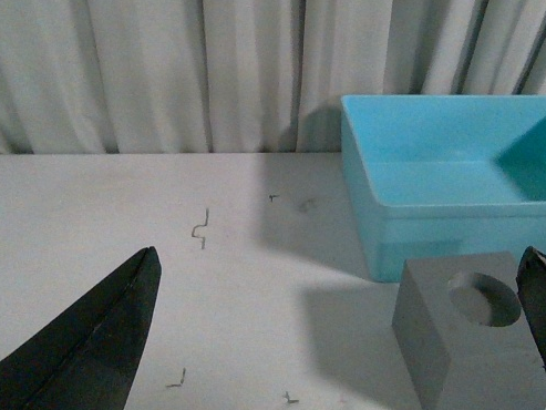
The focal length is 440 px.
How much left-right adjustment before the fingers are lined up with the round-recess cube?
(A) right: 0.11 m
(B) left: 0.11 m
(A)

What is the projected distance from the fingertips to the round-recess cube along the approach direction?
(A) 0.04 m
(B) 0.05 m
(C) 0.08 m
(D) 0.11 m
(D)

